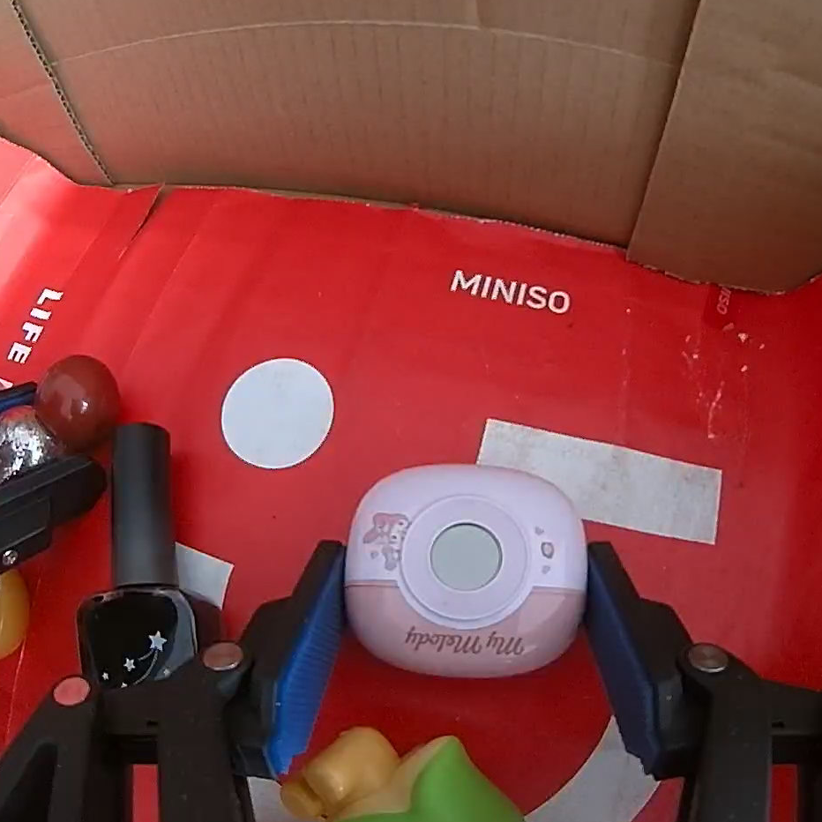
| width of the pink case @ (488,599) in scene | 0.048 m |
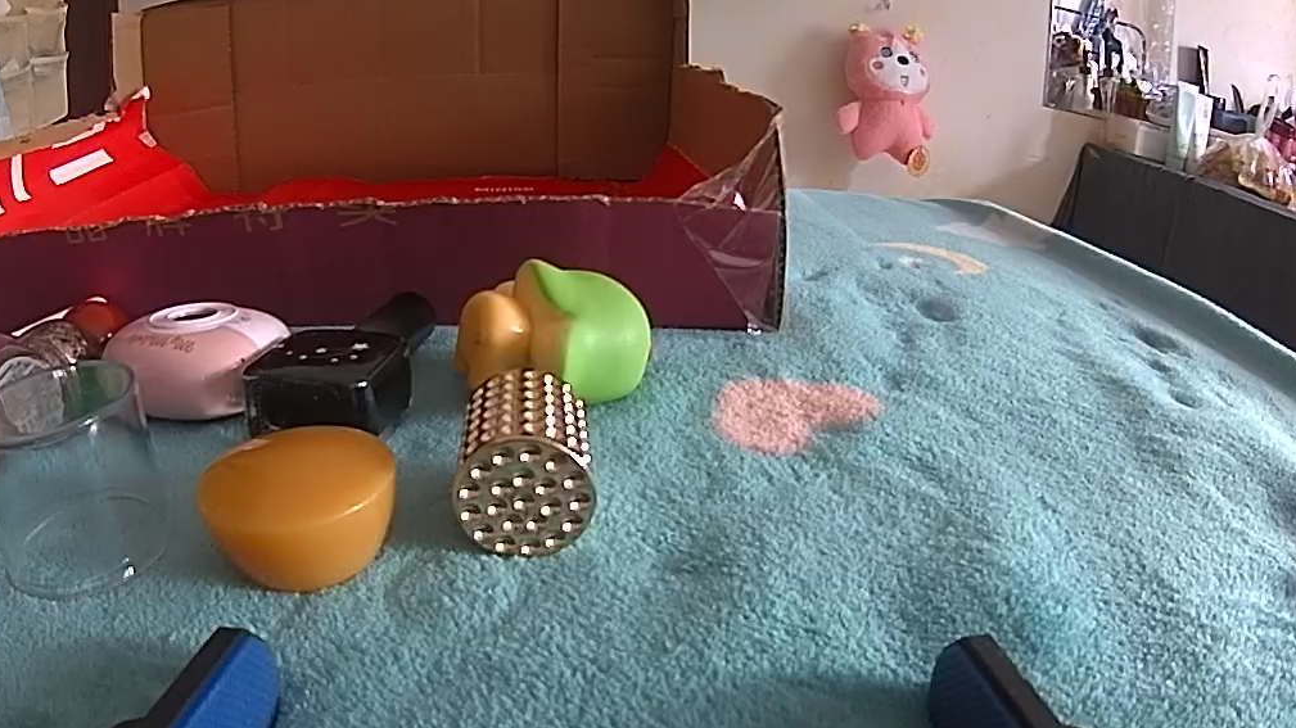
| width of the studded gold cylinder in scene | 0.023 m |
